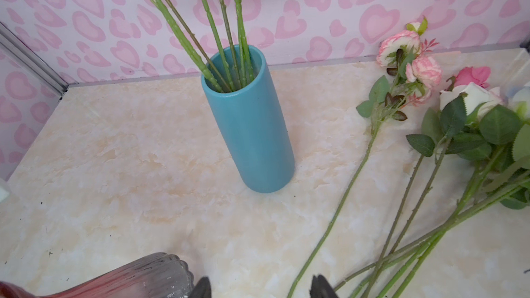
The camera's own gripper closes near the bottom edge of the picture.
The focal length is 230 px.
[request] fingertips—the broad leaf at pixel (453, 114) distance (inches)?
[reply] 15.4 inches.
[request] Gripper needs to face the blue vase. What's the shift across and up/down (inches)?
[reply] 0.4 inches to the left, then 0.9 inches up.
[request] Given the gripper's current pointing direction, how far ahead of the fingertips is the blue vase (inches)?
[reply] 6.7 inches.
